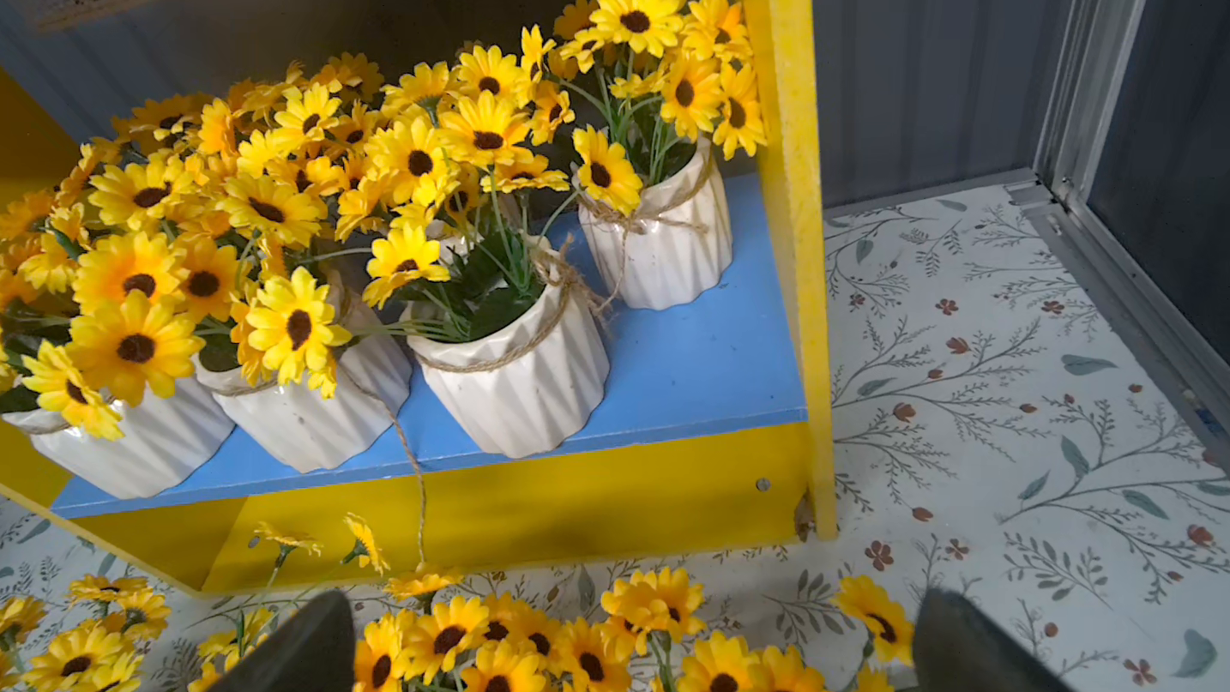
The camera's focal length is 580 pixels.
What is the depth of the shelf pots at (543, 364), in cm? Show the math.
Actual size: about 8.4 cm
Edge pixels: (447, 408), (600, 339)
Size in pixels = sqrt((600 - 447)^2 + (408 - 339)^2) = 168 px
Distance from the camera = focal length * actual size / size in pixels = 580 * 8.4 / 168 = 29.0 cm
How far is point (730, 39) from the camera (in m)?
0.267
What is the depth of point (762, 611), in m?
0.370
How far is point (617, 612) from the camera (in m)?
0.252
